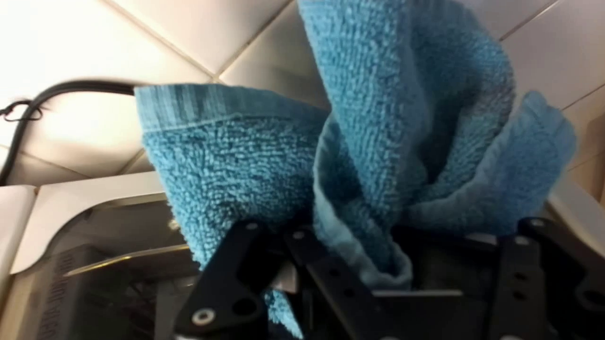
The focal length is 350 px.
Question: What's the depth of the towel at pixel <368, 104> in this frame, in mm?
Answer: 115mm

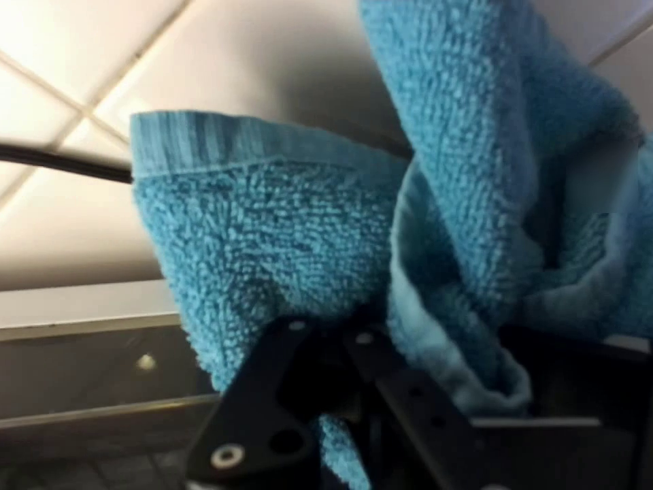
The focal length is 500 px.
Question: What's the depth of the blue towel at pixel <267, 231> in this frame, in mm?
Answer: 130mm

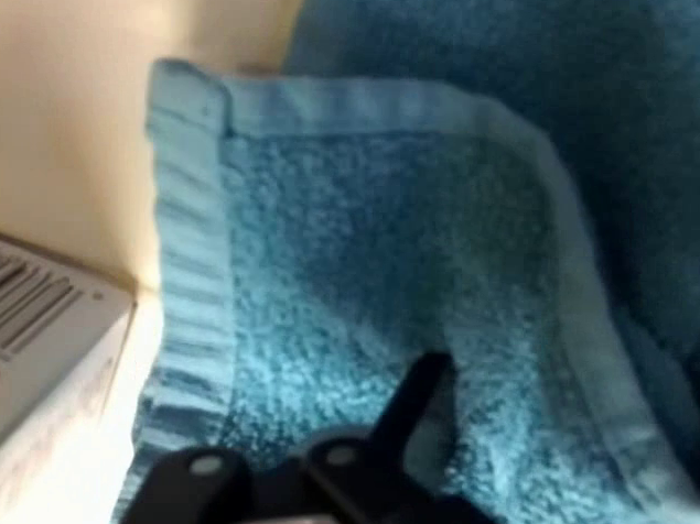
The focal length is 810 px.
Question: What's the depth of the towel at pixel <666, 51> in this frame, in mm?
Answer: 122mm

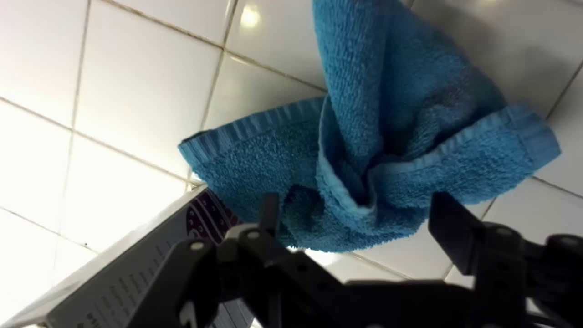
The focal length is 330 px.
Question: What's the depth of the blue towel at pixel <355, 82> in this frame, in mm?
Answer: 170mm

